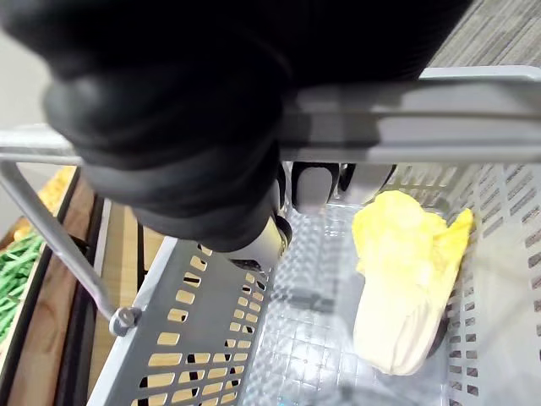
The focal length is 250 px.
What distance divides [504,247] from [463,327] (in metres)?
0.083

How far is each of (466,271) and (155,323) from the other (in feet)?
0.880

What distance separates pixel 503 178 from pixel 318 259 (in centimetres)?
20.5

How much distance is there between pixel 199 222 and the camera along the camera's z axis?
65 millimetres

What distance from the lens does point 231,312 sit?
0.275 metres

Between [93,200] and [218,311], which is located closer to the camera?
[218,311]

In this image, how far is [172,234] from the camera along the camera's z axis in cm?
6.9

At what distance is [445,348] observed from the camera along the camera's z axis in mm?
244

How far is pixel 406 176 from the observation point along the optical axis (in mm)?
298

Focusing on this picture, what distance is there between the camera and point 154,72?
39 millimetres

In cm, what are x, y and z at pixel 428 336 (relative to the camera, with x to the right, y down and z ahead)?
(14.7, 10.9, 22.6)

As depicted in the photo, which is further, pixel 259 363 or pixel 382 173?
pixel 259 363

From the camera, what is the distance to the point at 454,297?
0.242m

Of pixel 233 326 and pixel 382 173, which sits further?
pixel 233 326

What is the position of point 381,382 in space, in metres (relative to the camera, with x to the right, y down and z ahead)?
(0.119, 0.172, 0.258)

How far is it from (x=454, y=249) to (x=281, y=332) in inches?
8.28

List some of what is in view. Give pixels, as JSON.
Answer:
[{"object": "yellow-white cabbage", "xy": [397, 288]}]

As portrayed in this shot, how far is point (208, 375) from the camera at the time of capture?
9.61 inches
